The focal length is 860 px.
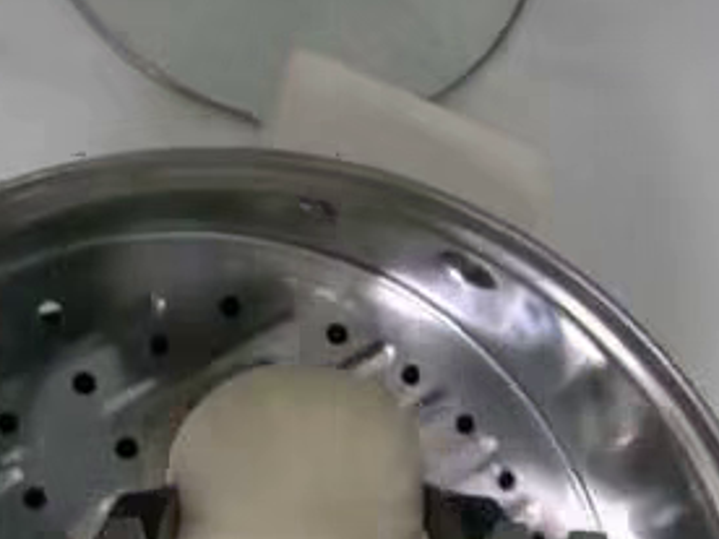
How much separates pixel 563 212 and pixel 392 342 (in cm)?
22.7

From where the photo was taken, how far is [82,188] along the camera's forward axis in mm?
223

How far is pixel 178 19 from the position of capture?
407 mm

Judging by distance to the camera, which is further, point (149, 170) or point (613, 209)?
point (613, 209)

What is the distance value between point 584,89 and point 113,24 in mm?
248

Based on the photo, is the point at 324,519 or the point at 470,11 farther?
the point at 470,11

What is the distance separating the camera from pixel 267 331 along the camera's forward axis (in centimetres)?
25.9

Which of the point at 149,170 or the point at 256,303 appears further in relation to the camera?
the point at 256,303

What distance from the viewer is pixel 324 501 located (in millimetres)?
208

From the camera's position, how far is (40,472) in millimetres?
242

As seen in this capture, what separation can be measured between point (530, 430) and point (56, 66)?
27.4cm

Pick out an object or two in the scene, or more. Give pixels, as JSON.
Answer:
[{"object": "baozi", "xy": [300, 475]}]

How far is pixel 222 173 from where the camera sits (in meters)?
0.24

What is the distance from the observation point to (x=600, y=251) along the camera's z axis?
0.47m

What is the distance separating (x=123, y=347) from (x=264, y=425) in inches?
2.28

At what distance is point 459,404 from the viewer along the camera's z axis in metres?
0.27

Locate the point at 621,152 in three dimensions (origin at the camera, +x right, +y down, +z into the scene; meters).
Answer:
(0.138, -0.062, 0.477)

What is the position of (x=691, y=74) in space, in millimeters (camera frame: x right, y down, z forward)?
(181, -107, 498)
